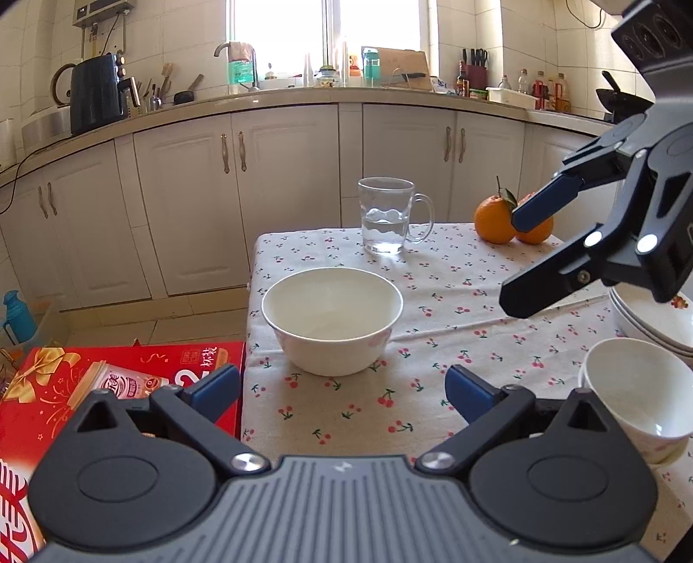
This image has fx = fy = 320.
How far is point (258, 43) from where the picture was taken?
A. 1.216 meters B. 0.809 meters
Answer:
A.
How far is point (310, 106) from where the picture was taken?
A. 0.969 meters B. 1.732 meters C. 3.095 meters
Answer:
A.
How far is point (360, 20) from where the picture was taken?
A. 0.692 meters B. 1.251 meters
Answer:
B.
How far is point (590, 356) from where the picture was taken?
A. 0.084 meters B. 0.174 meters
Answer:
B.
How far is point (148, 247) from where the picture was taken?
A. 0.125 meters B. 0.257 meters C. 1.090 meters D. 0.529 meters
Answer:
C.
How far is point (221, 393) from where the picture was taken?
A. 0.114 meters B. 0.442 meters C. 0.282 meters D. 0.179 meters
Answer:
A.
